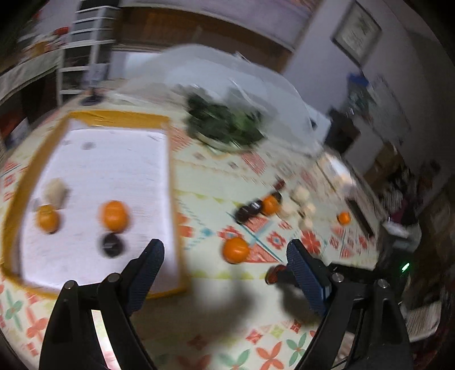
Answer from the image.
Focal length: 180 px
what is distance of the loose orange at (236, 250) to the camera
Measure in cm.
Roughly 19.7 centimetres

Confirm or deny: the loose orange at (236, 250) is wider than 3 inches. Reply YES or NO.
NO

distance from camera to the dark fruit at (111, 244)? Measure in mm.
Roughly 144 millimetres

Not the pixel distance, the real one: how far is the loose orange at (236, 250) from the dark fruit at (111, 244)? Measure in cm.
Roughly 14.0 centimetres

